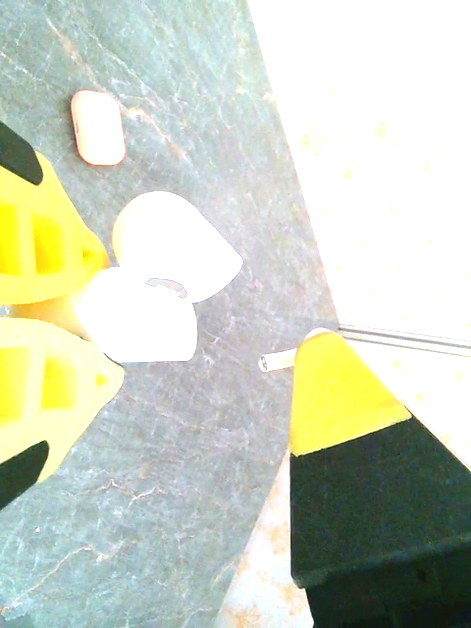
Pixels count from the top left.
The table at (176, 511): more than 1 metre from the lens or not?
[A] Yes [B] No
B
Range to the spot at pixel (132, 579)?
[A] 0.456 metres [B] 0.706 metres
A
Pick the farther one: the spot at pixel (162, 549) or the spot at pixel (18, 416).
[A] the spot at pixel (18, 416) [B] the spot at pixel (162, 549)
B
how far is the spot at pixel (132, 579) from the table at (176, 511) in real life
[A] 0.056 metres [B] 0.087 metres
B
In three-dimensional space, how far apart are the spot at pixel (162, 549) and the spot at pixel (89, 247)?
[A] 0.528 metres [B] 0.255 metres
A
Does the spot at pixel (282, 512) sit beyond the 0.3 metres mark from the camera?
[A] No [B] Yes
B
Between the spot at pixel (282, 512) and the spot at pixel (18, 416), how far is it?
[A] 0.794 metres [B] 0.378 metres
A
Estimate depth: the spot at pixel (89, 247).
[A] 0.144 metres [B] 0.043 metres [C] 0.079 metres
C
